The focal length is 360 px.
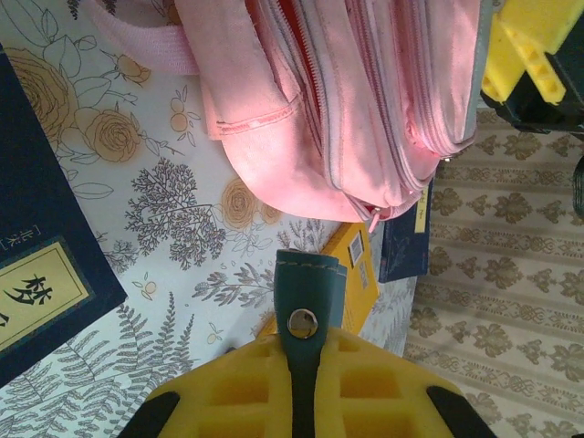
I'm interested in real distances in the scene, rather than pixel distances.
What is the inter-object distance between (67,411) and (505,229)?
810 millimetres

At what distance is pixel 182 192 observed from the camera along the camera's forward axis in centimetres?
22.7

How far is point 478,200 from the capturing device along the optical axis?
79.4cm

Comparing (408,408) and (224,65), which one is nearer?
(408,408)

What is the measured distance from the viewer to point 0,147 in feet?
0.457

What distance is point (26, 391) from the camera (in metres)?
0.166

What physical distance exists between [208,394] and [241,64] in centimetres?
14.7

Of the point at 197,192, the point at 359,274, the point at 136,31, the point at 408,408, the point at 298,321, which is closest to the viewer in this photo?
the point at 408,408

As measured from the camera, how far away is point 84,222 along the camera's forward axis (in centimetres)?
16.8

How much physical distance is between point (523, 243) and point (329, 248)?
55.4 cm

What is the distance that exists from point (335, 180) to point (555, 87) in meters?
0.135

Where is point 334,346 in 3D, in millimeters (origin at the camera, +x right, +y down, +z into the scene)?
(9, 29, 81)

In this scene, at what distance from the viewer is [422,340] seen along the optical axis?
796 mm

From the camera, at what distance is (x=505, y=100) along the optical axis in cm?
25.3

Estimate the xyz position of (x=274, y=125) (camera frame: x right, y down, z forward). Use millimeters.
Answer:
(-11, -50, 190)

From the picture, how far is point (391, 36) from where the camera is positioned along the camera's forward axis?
0.187 m

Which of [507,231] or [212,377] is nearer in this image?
[212,377]
